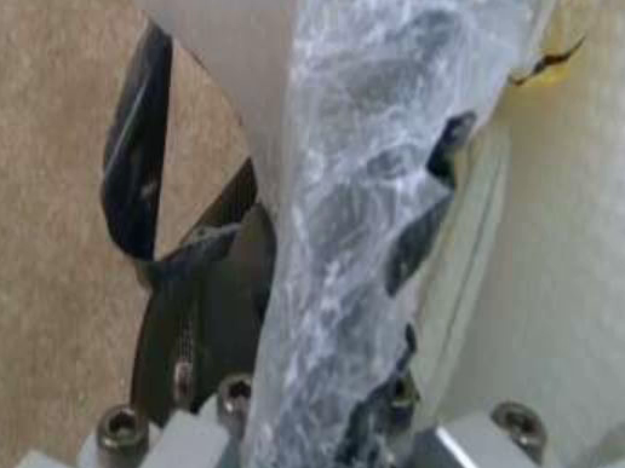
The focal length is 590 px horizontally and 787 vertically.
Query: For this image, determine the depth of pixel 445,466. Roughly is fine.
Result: 9cm
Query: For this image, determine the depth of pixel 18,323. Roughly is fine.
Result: 40cm
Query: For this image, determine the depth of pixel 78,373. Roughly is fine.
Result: 40cm
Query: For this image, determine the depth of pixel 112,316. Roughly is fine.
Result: 43cm
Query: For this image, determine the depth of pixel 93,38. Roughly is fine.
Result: 53cm
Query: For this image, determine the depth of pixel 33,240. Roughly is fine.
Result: 43cm
